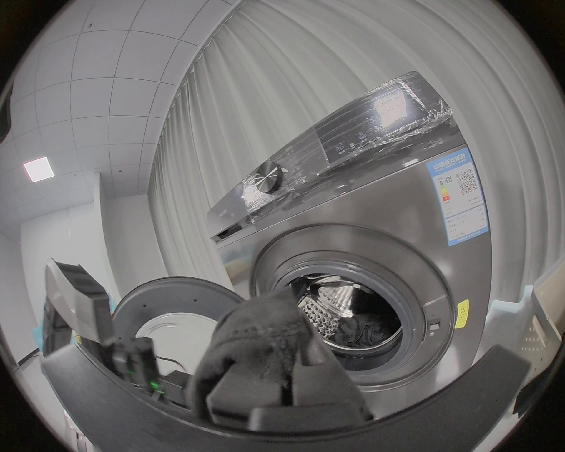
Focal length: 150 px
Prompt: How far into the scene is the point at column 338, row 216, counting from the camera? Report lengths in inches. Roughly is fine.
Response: Around 9in

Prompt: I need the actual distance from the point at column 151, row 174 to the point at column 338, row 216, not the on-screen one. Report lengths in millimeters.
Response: Around 4122mm

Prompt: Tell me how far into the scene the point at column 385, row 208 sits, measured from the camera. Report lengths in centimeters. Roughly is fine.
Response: Around 18cm

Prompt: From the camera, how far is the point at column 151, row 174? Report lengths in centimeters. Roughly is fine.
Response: Around 271cm

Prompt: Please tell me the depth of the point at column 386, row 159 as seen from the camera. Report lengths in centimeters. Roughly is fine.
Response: Around 16cm

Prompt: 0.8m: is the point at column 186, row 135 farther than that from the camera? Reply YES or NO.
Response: YES

